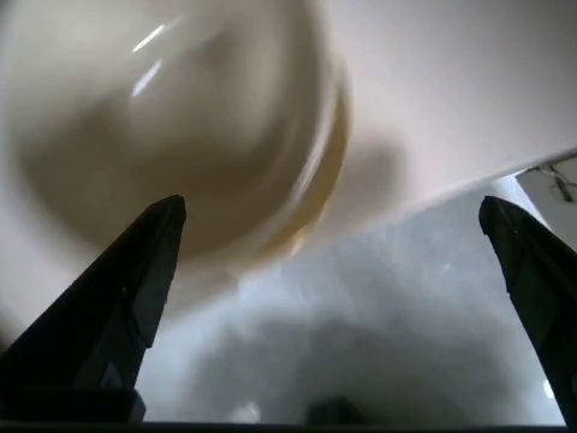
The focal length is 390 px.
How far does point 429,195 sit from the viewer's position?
0.618 feet

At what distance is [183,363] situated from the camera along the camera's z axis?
694 mm

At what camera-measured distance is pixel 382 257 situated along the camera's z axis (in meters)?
0.589

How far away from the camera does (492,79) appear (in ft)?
0.577

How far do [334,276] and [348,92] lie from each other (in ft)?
1.461

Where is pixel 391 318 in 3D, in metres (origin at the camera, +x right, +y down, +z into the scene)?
(0.156, 0.155, 0.592)

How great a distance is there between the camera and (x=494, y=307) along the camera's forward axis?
1.809 ft

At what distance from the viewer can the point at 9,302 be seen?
0.262 meters

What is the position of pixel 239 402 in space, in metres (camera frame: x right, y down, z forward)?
(-0.083, 0.316, 0.669)

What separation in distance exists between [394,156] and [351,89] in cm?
4.0

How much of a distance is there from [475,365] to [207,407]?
1.470 feet

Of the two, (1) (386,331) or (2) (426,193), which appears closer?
(2) (426,193)

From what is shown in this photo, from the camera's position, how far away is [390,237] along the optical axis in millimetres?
588

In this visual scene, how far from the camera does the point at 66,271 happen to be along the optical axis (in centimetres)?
25.0

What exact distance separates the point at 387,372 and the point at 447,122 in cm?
51.1

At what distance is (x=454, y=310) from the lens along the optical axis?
1.859ft

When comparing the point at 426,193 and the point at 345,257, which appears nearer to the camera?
the point at 426,193

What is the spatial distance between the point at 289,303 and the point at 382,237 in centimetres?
18.4

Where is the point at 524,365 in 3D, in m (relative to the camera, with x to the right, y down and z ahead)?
(0.337, 0.212, 0.543)

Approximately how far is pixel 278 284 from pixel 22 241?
416 mm
